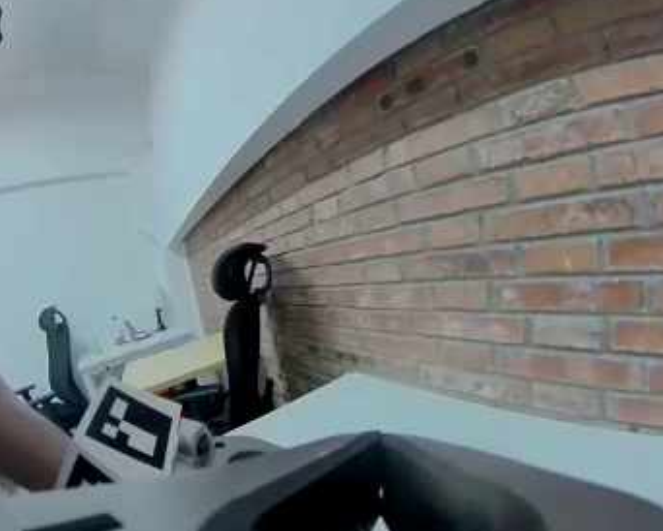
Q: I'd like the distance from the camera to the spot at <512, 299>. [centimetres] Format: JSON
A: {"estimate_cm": 39.6}
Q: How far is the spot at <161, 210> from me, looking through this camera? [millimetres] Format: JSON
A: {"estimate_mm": 2053}
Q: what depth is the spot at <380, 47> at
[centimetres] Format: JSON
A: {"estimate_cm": 44.1}
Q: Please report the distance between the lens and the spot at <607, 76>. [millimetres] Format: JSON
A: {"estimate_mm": 239}
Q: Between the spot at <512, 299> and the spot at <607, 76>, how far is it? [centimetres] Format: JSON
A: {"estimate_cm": 35.1}
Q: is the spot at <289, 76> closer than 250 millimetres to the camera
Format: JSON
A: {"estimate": false}
